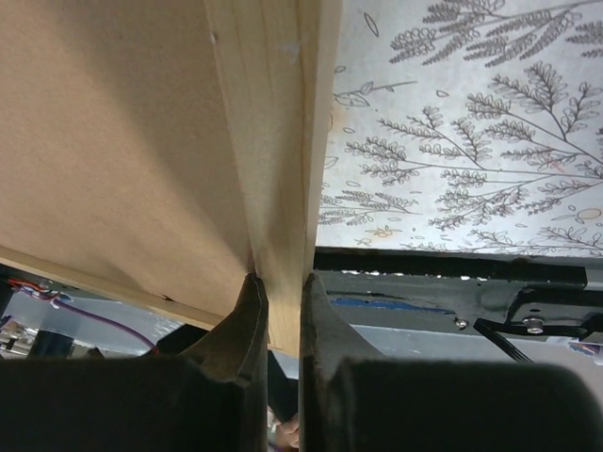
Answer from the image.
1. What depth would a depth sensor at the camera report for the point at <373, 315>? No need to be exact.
roughly 35 cm
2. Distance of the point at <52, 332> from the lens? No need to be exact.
roughly 76 cm
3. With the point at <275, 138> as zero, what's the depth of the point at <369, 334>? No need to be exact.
roughly 33 cm
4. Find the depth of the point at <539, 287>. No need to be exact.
roughly 26 cm
